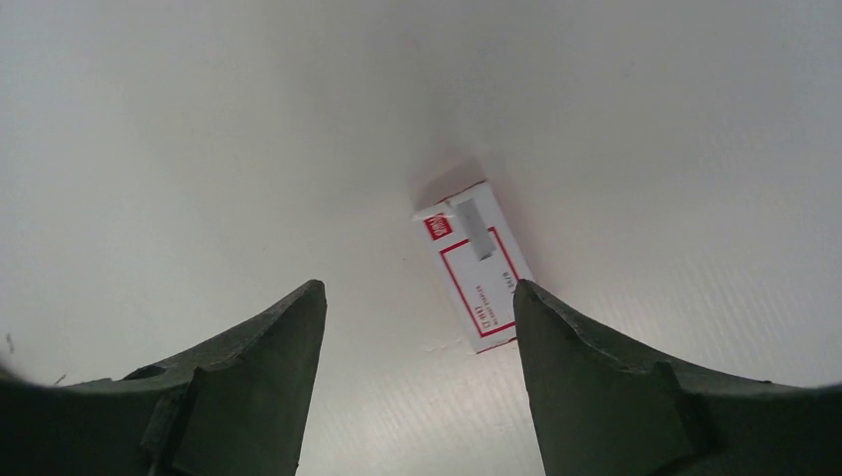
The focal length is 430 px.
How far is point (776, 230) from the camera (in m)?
0.170
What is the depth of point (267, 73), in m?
0.202
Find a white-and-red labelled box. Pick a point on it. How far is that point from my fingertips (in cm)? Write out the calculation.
Where the fingertips would meet: pixel (419, 287), depth ≈ 14.9 cm
White-and-red labelled box: pixel (481, 263), depth ≈ 19.0 cm
Forward = object depth − fingertip depth = 19.0 − 14.9 = 4.1 cm
Right of the fingertips ≈ 2.7 cm
Down from the fingertips ≈ -0.6 cm
Straight-line distance = √(forward² + right² + down²) = √(4.1² + 2.7² + (-0.6)²) = 4.9 cm
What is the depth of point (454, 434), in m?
0.215
